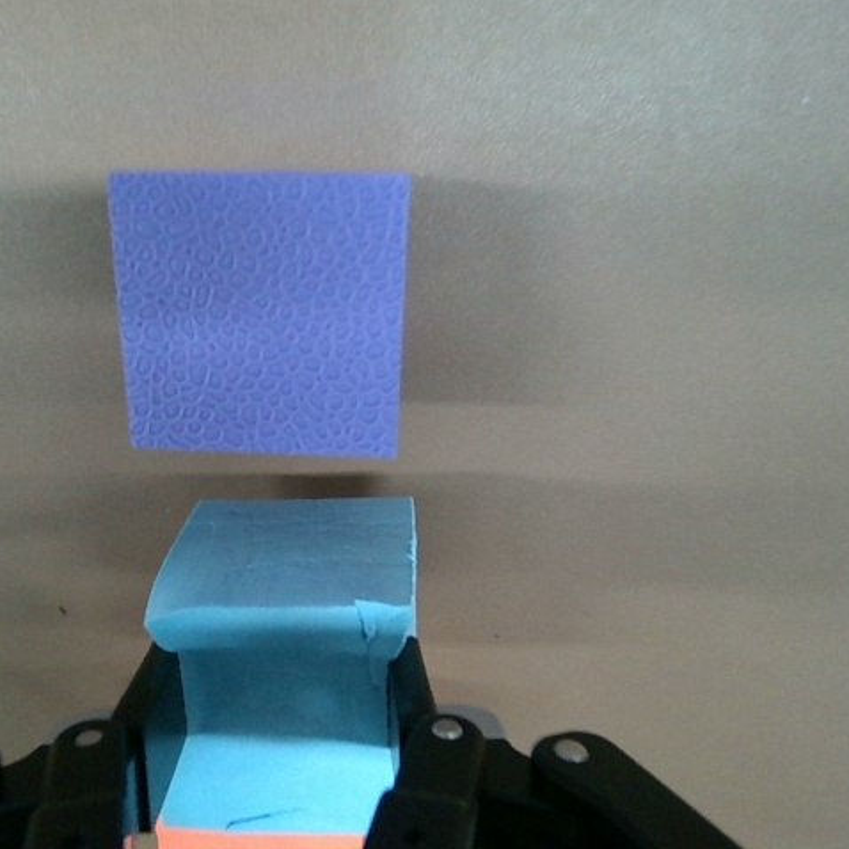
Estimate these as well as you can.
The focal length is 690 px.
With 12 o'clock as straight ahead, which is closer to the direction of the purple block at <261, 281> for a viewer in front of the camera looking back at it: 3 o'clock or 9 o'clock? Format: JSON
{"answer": "3 o'clock"}

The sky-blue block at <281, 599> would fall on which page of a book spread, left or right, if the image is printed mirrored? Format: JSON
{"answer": "right"}

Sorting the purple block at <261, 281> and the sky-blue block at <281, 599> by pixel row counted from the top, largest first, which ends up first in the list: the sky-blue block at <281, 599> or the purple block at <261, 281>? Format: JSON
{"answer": "the sky-blue block"}

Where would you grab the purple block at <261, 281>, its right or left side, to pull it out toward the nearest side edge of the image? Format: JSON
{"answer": "left"}

